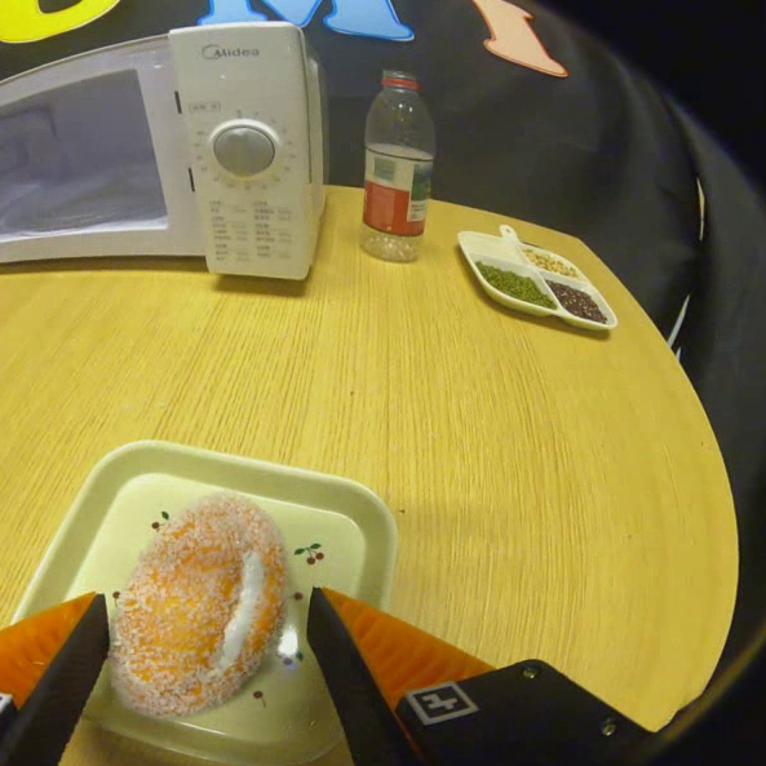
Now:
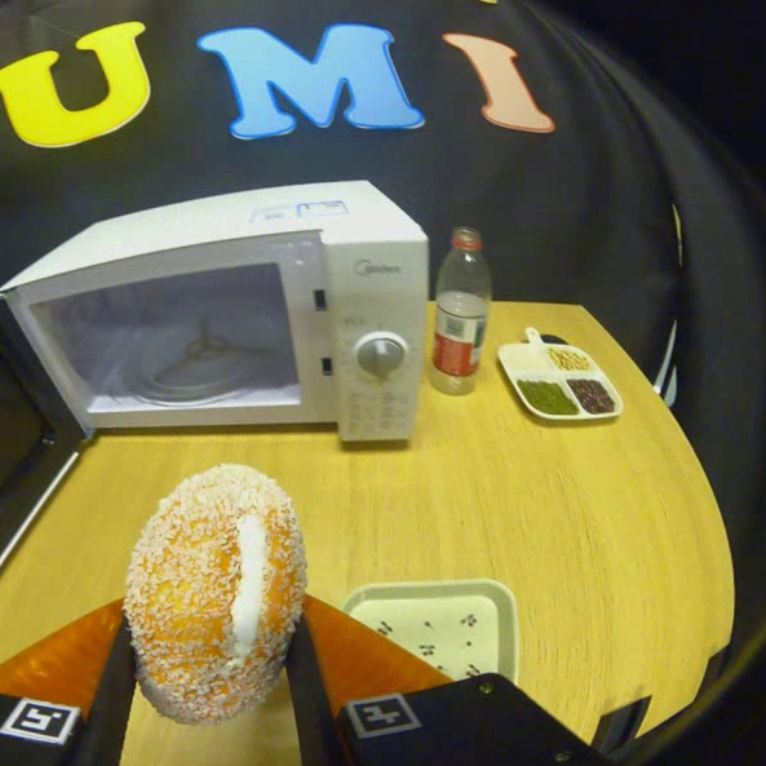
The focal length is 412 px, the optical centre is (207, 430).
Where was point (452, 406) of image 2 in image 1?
[381, 269]
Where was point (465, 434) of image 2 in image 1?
[389, 296]
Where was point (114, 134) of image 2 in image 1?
[81, 29]
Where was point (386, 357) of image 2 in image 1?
[249, 147]
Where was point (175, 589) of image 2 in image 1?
moved
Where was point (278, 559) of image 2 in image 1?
moved
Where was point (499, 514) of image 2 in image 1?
[414, 393]
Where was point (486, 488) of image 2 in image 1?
[401, 358]
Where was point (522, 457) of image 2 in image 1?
[466, 336]
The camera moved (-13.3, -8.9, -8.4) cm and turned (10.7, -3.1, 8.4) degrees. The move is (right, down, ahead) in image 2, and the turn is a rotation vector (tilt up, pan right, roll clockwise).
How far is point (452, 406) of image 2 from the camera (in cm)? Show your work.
In image 1: (381, 269)
Lens distortion: too large to triangulate
Estimated depth ≈ 40.9 cm
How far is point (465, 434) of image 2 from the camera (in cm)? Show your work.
In image 1: (389, 296)
Lens distortion: too large to triangulate
Estimated depth ≈ 37.6 cm
